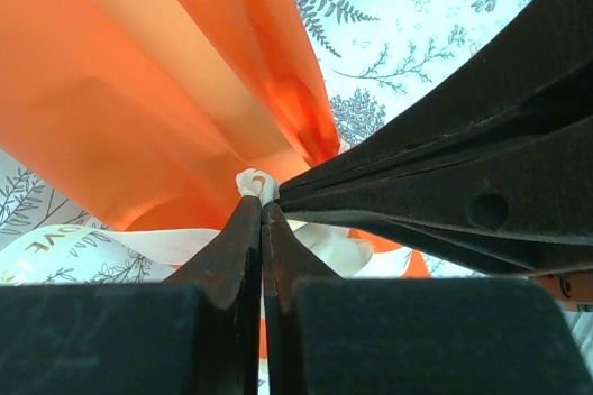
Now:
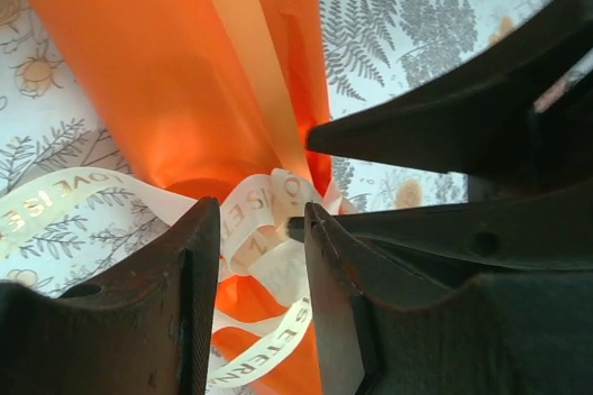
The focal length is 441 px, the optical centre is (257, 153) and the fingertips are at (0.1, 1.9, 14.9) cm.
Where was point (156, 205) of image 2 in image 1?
[132, 243]
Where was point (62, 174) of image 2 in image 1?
[30, 236]
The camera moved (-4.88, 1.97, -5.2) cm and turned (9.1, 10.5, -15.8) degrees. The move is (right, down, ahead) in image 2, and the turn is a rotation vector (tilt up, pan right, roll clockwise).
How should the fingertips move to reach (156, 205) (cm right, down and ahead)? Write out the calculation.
In image 1: (132, 243)
Lens distortion: small
Corrected for the turn = (132, 243) rotated by (-9.1, -10.5, 15.8) degrees = (-1, 274)
Shift in x = -1 - 156 = -157 px
Pixels from centre = -1 - 257 = -258 px
Depth = (focal length * move right - pixels from centre * move ahead) / shift = (441 * (-4.88) - (-258) * (-5.2)) / (-157) = (-2152.08 - 1341.6) / (-157) = -3493.68 / (-157) = 22.3 cm
Right of the camera = (x - centre x) * depth / focal length = (156 - 257) * 22.3 / 441 = -5.1 cm
Down from the camera = (y - centre y) * depth / focal length = (205 - 153) * 22.3 / 441 = 2.6 cm
From the fingertips = (right, down, depth) - fingertips = (-5.1, 2.6, 22.3) - (0.1, 1.9, 14.9) = (-5.2, 0.7, 7.4) cm
Between the fingers? no
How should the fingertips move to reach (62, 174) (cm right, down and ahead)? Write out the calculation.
In image 1: (30, 236)
Lens distortion: small
Corrected for the turn = (30, 236) rotated by (-9.1, -10.5, 15.8) degrees = (-122, 237)
Shift in x = -122 - 62 = -184 px
Pixels from centre = -122 - 257 = -379 px
Depth = (focal length * move right - pixels from centre * move ahead) / shift = (441 * (-4.88) - (-379) * (-5.2)) / (-184) = (-2152.08 - 1970.8) / (-184) = -4122.88 / (-184) = 22.4 cm
Right of the camera = (x - centre x) * depth / focal length = (62 - 257) * 22.4 / 441 = -9.9 cm
Down from the camera = (y - centre y) * depth / focal length = (174 - 153) * 22.4 / 441 = 1.1 cm
From the fingertips = (right, down, depth) - fingertips = (-9.9, 1.1, 22.4) - (0.1, 1.9, 14.9) = (-10.0, -0.8, 7.5) cm
Between the fingers? no
